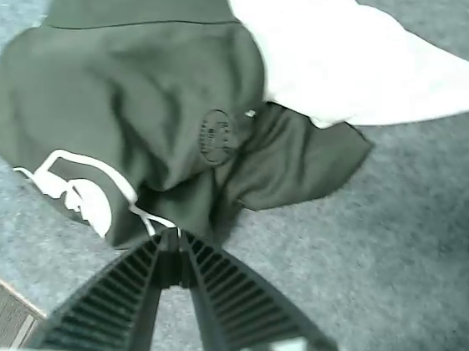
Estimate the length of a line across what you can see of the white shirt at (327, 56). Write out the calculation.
Physical size ≈ 15.7 cm
Edge pixels: (231, 6), (442, 116)
Size in the image = sqrt((442 - 231)^2 + (116 - 6)^2) = 238 px
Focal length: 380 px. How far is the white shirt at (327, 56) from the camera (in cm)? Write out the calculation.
Distance = focal length * physical size / size in the image = 380 * 15.7 / 238 = 25.1 cm
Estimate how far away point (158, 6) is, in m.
0.24
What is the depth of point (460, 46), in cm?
25.4
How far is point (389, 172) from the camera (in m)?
0.26
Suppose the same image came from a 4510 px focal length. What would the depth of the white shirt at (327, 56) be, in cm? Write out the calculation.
Distance = focal length * physical size / size in the image = 4510 * 15.7 / 238 = 297.5 cm
